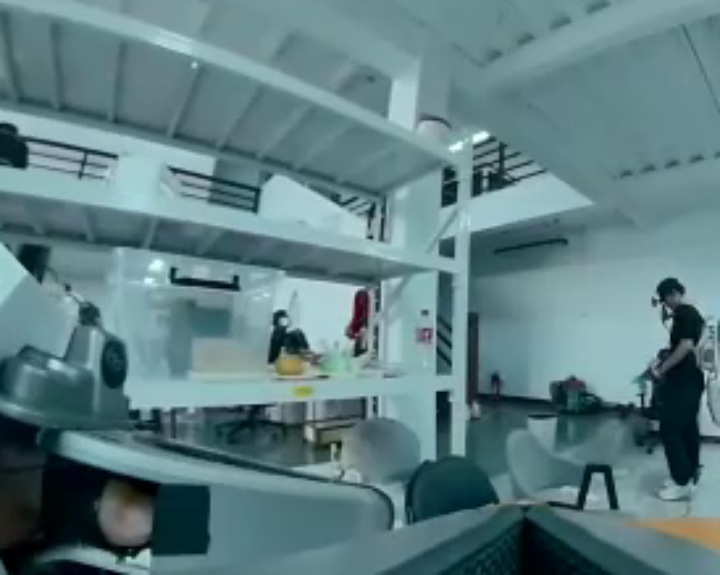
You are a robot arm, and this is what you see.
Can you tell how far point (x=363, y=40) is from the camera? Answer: Its depth is about 6.4 ft.
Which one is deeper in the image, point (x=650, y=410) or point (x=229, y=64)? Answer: Point (x=650, y=410), it's more distant.
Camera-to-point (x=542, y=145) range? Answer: 8.6 ft or so.
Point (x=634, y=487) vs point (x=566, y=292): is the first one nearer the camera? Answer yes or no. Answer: Yes.
